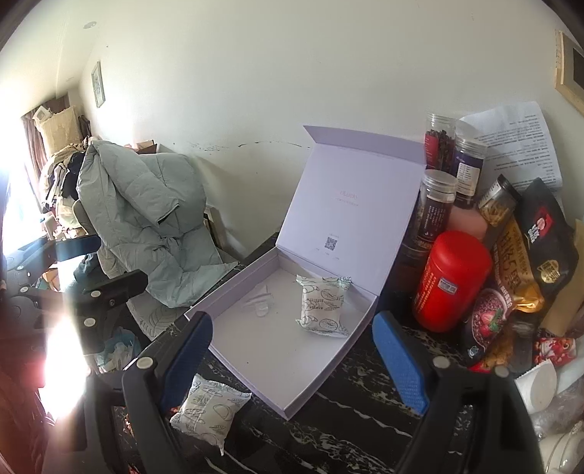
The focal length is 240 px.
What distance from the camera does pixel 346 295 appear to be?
0.397m

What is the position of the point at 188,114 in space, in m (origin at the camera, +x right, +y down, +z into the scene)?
(-0.393, -0.475, 0.757)

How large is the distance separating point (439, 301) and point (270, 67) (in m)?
0.636

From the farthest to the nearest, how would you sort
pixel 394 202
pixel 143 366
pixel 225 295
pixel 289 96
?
pixel 289 96, pixel 225 295, pixel 394 202, pixel 143 366

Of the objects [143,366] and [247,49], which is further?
[247,49]

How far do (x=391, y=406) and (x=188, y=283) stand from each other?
2.456 feet

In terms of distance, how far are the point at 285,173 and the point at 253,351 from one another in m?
0.487

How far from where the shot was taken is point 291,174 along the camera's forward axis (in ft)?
2.132

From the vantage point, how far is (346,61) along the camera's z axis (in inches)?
15.51

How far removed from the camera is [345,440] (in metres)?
0.217

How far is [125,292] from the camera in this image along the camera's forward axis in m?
0.127

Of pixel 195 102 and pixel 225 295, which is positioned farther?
pixel 195 102

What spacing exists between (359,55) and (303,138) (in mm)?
257

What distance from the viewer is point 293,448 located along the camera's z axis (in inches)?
8.44

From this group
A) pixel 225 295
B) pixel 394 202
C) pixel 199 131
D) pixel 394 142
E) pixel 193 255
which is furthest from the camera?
pixel 193 255

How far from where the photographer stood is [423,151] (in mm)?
298

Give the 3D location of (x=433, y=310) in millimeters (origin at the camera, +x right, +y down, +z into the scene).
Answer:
(224, 113, 312)

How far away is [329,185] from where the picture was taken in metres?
0.422

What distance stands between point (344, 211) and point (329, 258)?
85mm

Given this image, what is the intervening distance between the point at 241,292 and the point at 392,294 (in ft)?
0.943

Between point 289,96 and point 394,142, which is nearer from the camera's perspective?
point 394,142

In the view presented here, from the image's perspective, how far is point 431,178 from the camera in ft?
0.973

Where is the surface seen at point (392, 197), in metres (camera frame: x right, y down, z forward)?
(0.162, -0.065, 0.354)
